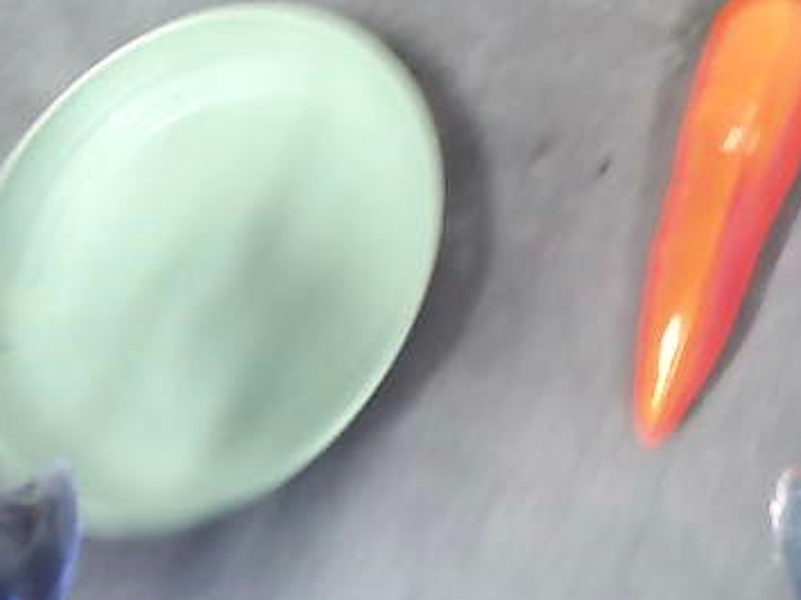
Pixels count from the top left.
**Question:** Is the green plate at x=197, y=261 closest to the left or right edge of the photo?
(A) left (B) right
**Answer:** A

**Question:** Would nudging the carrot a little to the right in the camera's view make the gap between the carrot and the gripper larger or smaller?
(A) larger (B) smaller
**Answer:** A

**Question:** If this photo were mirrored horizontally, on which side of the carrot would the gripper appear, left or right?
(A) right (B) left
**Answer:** A

